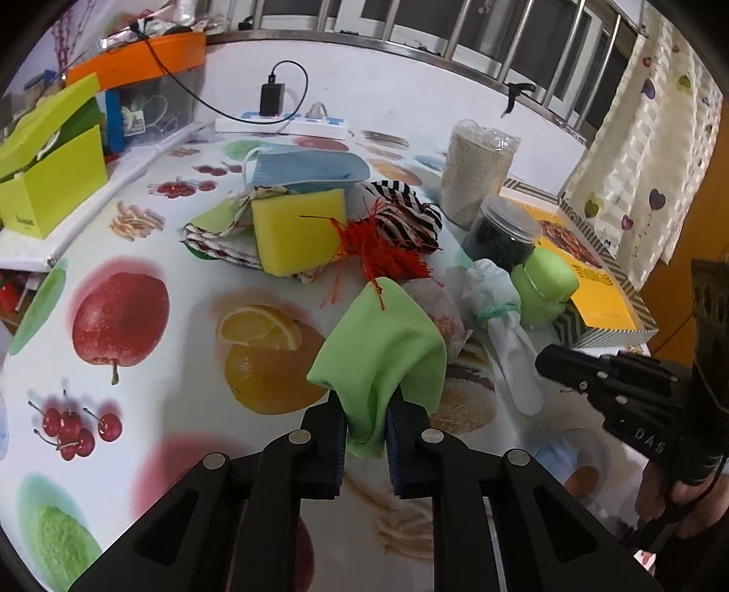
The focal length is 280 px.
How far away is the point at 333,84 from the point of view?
45.0cm

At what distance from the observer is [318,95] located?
0.468 m

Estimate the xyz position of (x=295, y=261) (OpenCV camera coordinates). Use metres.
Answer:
(-0.041, -0.029, 0.163)

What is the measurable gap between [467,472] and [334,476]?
0.117ft

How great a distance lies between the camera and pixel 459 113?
50.0 centimetres

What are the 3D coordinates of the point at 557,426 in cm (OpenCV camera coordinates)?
(15.0, 9.0, 16.5)

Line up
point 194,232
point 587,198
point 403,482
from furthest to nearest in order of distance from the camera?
point 587,198 → point 194,232 → point 403,482

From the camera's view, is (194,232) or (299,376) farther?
(194,232)

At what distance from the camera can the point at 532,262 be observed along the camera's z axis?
199mm

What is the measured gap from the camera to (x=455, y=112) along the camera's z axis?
19.69 inches

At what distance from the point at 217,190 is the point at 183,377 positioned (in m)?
0.216

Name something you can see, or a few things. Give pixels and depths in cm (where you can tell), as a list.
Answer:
- yellow sponge (296, 235): 16.0 cm
- black-and-white striped cloth (406, 216): 22.1 cm
- red tassel (378, 251): 19.3 cm
- power strip (283, 125): 41.3 cm
- lime box (50, 178)
- orange-lidded bin (137, 68)

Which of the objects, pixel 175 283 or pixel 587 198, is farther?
pixel 587 198

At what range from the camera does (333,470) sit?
69 mm

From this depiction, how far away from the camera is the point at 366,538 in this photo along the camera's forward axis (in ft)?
0.341

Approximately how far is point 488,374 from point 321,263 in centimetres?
14.0

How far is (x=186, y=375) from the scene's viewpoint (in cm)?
13.6

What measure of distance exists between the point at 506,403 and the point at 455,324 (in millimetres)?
70
